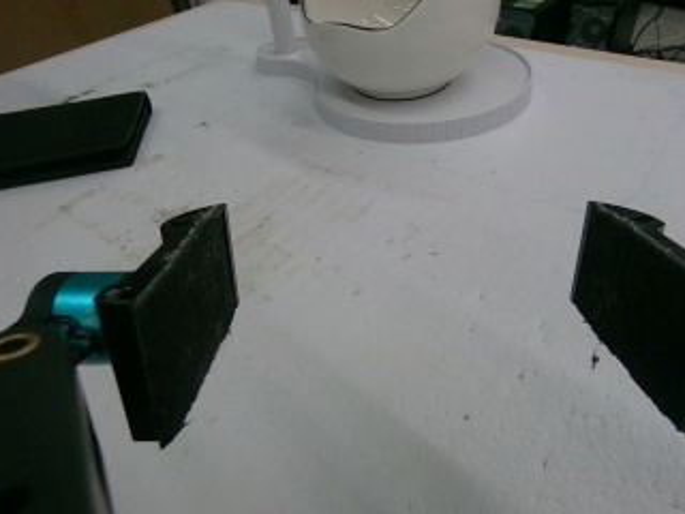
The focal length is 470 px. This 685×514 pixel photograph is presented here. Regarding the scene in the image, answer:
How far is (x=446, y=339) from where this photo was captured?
0.187 m

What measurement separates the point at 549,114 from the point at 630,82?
0.080 meters

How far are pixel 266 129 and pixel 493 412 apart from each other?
0.260 m

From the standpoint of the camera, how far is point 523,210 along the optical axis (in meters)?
0.238

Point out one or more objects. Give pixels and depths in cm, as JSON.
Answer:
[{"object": "case", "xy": [20, 138], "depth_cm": 34.7}]

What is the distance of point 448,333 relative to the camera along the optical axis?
0.189 meters

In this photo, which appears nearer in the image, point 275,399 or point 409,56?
point 275,399

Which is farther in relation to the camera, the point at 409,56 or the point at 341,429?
the point at 409,56

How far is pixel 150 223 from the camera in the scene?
0.908 feet

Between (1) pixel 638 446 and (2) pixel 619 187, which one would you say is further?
(2) pixel 619 187

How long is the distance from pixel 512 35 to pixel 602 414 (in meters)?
1.539

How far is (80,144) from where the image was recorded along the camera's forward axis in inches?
12.93

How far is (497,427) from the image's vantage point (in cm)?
15.7

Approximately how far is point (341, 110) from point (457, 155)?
3.55 inches

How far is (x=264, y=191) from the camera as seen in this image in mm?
285

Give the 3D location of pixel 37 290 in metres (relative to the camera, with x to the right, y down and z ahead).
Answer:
(-0.054, 0.006, 0.085)

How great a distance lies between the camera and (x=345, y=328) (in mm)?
199

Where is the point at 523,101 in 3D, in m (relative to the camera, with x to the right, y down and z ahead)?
(0.126, -0.108, 0.315)
